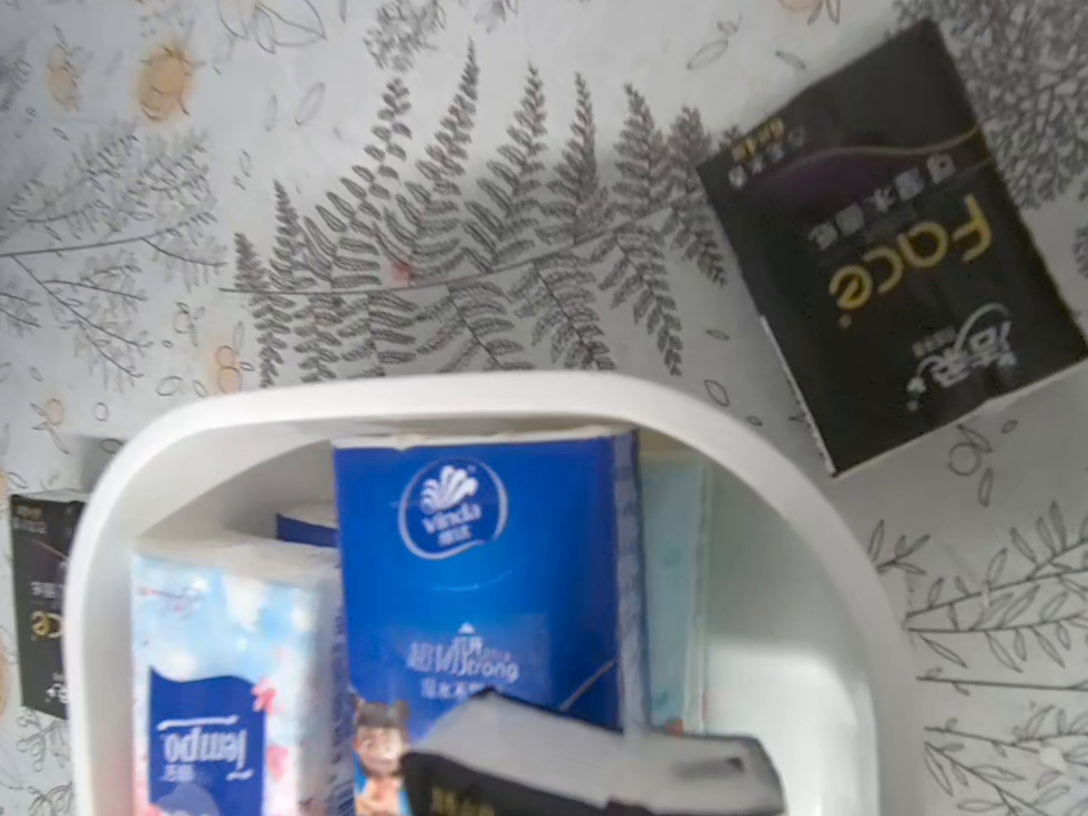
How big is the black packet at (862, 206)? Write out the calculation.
Actual span ≈ 6.1 cm
Opposite edges: (807, 90), (963, 416)
Span in the image = √((963 - 807)² + (416 - 90)²) = 361 px
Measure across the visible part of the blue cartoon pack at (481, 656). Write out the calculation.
Actual span ≈ 5.1 cm
Opposite edges: (348, 665), (642, 646)
Span in the image = √((642 - 348)² + (665 - 646)²) = 295 px
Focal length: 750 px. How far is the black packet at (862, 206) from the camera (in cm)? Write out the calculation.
Depth = focal length × actual span / span in the image = 750 × 6.1 / 361 = 12.7 cm
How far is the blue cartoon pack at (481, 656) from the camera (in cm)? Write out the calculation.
Depth = focal length × actual span / span in the image = 750 × 5.1 / 295 = 13.0 cm
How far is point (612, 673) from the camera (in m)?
0.119
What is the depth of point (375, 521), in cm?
12.6
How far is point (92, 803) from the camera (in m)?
0.156
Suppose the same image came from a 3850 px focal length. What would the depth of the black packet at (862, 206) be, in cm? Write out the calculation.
Depth = focal length × actual span / span in the image = 3850 × 6.1 / 361 = 65.1 cm
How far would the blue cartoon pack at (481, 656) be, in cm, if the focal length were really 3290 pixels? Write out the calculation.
Depth = focal length × actual span / span in the image = 3290 × 5.1 / 295 = 56.9 cm
